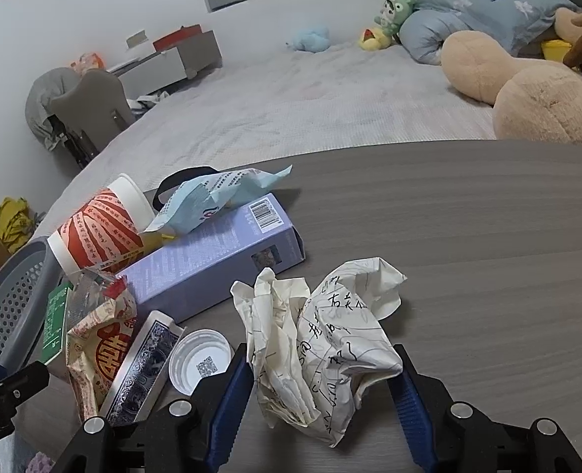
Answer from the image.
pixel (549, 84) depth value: 9 inches
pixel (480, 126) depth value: 19 inches
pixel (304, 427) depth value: 4 inches
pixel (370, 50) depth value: 46 inches
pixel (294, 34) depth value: 58 inches
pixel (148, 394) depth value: 6 inches
